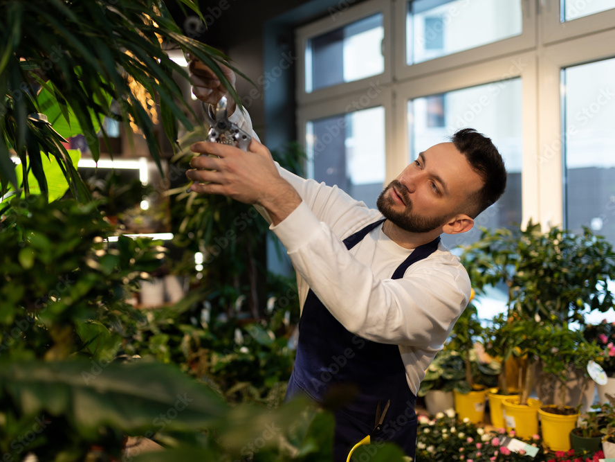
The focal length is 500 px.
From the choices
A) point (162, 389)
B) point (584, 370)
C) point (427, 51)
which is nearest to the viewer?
point (162, 389)

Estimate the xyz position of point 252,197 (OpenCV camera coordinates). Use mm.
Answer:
(-95, -58, 871)

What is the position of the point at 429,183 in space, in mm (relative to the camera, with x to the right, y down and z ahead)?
(315, -124, 1314)

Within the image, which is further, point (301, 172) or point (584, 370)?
point (301, 172)

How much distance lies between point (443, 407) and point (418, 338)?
153cm

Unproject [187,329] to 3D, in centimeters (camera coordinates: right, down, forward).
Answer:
(-74, 61, 310)

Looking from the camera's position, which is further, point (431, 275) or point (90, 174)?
point (90, 174)

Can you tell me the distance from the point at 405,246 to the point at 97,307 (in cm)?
96

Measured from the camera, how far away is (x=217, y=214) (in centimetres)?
331

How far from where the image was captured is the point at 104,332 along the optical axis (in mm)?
976

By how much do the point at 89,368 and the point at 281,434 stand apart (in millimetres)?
184

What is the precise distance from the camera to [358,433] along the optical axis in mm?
1271

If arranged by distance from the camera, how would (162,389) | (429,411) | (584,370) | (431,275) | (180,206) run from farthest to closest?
(180,206), (429,411), (584,370), (431,275), (162,389)

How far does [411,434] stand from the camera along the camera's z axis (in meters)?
1.35

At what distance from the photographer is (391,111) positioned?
329 cm

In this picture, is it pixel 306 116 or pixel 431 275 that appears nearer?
pixel 431 275

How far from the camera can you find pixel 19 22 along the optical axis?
1.73 ft

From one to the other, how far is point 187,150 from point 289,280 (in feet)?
3.72

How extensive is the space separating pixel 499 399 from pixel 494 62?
1.71 m

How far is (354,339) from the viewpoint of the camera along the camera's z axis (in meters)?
1.30

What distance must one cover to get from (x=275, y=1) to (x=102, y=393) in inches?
147

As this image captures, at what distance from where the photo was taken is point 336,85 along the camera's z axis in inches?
142

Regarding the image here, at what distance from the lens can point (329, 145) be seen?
12.6 ft
